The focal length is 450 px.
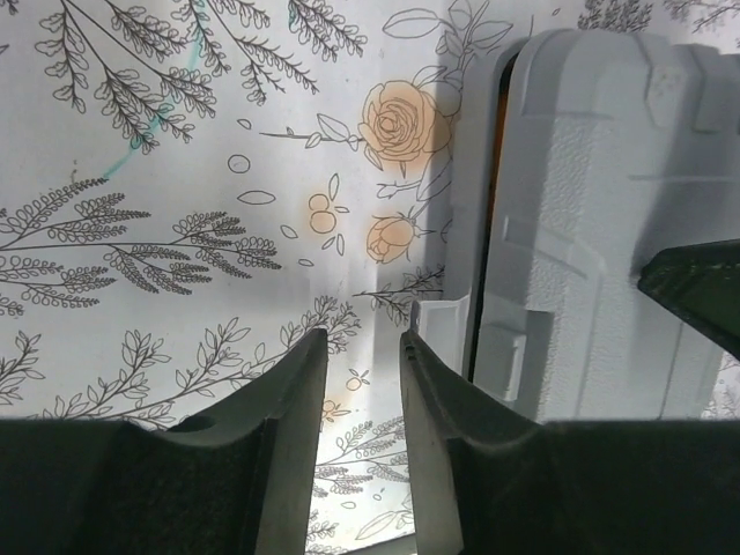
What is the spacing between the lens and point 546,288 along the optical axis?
130mm

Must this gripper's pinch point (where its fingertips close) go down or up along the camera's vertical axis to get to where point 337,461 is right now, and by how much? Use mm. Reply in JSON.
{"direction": "down", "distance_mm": 53}

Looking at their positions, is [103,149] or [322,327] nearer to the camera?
[103,149]

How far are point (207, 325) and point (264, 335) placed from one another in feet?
0.06

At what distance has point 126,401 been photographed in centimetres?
14.1

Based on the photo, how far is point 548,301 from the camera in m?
0.13

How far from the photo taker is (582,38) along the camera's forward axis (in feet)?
0.37

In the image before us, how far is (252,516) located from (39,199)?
0.10 meters

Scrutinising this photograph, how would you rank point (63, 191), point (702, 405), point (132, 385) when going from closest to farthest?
1. point (63, 191)
2. point (132, 385)
3. point (702, 405)

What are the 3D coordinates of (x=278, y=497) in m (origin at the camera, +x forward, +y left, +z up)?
(0.075, 0.016, -0.036)

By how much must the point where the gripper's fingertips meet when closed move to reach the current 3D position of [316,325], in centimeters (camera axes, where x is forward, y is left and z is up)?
(1.0, 1.6, 0.4)

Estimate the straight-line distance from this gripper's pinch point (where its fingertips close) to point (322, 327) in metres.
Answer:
0.02

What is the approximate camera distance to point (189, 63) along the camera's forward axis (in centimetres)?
12.2

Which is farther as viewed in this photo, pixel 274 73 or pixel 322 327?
pixel 322 327

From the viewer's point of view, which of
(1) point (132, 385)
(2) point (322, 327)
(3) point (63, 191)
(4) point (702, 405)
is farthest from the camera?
(4) point (702, 405)

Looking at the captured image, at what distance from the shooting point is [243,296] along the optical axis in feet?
0.48

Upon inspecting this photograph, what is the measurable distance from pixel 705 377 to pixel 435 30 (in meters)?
0.17

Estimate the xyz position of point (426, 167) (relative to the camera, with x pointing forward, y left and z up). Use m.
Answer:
(0.159, -0.019, 0.041)

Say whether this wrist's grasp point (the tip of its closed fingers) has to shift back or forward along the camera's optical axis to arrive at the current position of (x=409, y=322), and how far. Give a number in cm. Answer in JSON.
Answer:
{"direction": "forward", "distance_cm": 2.6}

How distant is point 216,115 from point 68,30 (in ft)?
0.12

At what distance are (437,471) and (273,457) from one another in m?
0.03

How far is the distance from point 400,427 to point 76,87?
159 mm

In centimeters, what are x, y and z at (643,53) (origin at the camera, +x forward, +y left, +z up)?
(11.8, -7.2, 6.1)

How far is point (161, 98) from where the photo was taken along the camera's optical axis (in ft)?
0.40

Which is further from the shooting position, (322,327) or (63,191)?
(322,327)

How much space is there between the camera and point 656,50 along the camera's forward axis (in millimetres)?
120

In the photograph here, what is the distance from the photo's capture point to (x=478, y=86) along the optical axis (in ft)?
0.46
